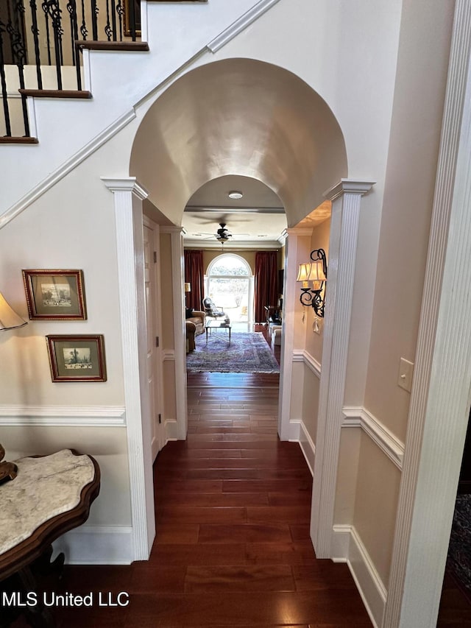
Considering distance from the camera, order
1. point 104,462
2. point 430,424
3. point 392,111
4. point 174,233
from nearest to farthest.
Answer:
point 430,424
point 392,111
point 104,462
point 174,233

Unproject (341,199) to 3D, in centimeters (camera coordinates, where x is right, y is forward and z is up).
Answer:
(55, 135, 59)

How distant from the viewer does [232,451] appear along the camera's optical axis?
2584 mm

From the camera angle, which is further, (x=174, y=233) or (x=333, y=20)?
(x=174, y=233)

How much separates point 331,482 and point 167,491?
52.2 inches

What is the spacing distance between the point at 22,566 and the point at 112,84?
2.02 meters

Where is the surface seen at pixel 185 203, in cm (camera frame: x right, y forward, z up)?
(-49, 256, 108)

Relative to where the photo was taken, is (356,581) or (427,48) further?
(356,581)

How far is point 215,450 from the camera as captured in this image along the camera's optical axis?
259 centimetres

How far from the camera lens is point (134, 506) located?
1526 mm

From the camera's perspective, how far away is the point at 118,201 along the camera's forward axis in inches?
51.3

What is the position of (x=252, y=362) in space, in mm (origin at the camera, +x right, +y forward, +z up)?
(349, 5250, -979)

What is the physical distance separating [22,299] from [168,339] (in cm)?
136

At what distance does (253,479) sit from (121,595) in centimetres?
114

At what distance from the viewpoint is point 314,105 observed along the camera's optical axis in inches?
51.6

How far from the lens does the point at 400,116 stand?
1211 mm

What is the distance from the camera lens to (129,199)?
4.26ft

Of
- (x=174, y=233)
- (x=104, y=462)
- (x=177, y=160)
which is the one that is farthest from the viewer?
(x=174, y=233)

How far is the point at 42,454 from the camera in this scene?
1.48 meters

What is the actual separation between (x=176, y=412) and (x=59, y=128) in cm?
243

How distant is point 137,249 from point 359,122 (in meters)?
1.29

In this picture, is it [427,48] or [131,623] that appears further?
[131,623]

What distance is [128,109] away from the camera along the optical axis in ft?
4.06
